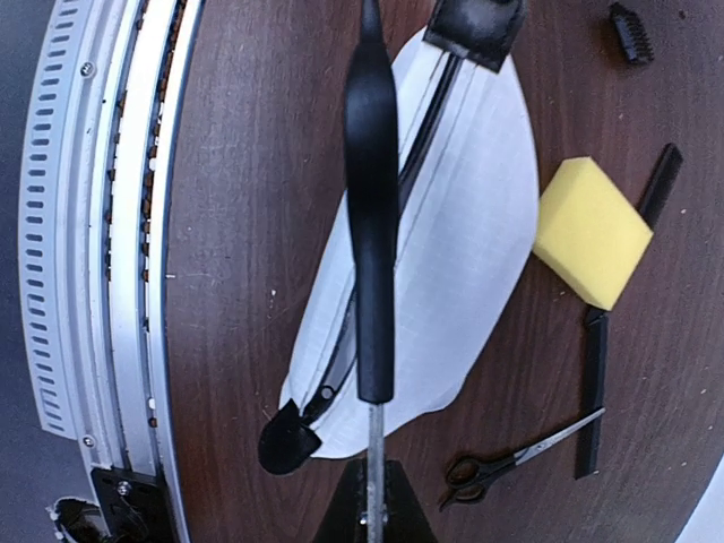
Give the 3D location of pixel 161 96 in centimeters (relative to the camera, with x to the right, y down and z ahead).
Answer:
(-13.4, -11.2, 20.8)

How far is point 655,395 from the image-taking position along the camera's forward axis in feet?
0.974

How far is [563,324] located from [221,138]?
0.893ft

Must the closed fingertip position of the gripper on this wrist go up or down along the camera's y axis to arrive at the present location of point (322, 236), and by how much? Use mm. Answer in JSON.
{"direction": "up", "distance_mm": 74}

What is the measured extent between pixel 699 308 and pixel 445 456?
298 mm

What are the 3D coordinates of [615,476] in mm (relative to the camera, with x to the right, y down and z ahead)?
(266, 222, 310)

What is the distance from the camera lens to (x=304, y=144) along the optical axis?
22.1 centimetres

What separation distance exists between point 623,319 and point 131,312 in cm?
37.8

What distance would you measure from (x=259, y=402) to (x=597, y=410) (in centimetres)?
28.0

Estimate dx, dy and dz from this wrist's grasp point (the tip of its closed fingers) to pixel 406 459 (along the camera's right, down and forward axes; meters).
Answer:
(0.028, 0.090, 0.175)

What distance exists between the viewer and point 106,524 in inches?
9.42

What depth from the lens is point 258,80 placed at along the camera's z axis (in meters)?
0.211

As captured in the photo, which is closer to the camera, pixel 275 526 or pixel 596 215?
pixel 596 215

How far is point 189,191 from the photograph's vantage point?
0.217 m

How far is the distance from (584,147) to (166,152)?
288 millimetres

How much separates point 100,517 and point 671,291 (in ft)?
1.862

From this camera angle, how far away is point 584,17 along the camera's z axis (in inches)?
8.93

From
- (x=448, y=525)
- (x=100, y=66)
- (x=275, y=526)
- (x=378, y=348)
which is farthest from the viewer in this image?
(x=448, y=525)

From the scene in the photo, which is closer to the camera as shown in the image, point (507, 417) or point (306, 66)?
point (306, 66)

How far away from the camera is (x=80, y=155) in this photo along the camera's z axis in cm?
19.9

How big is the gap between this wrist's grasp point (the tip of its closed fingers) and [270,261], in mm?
162

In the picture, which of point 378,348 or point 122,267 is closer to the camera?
point 378,348

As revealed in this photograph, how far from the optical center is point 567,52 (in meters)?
0.230

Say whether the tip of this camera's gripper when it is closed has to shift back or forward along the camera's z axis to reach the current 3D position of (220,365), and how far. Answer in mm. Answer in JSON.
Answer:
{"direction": "forward", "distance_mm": 145}

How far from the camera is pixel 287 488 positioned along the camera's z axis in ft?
0.850

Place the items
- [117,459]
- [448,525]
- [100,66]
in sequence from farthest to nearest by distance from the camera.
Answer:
[448,525], [117,459], [100,66]

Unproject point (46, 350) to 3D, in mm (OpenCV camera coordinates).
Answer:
(-241, 61, 215)
